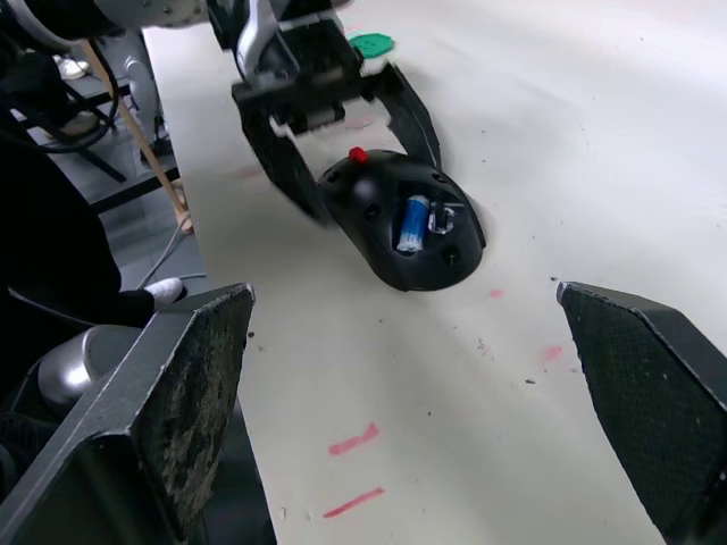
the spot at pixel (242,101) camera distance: 22.6 centimeters
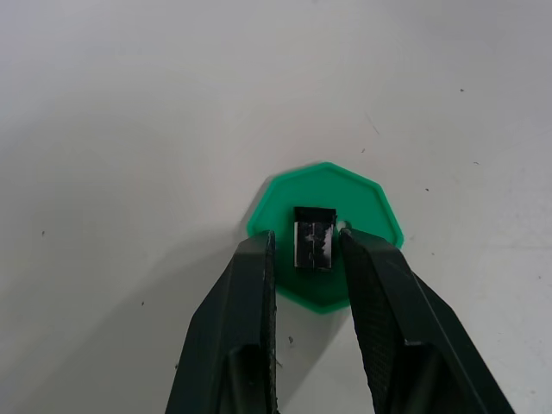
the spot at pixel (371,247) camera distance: 8.0 centimeters
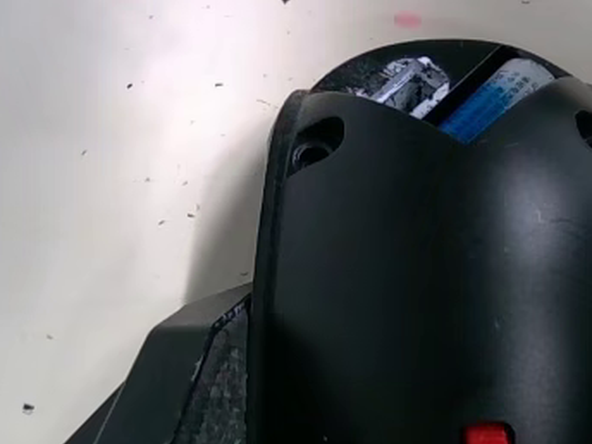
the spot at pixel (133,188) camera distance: 13.0 centimeters
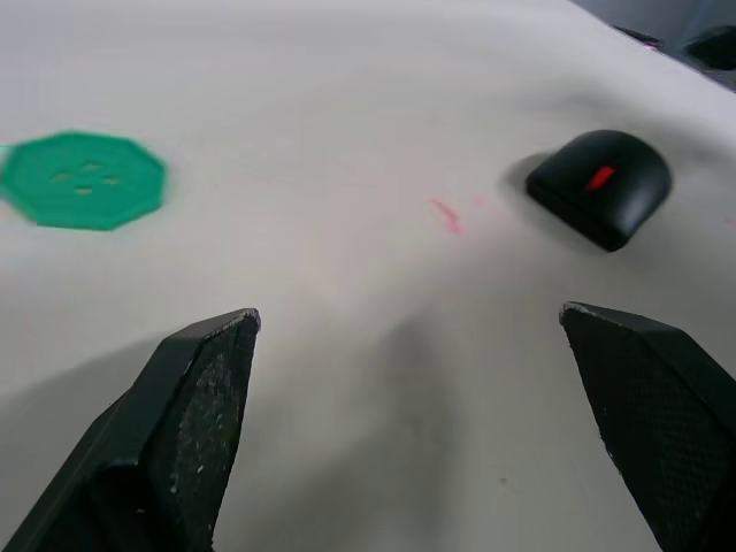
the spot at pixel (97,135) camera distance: 17.1 centimeters
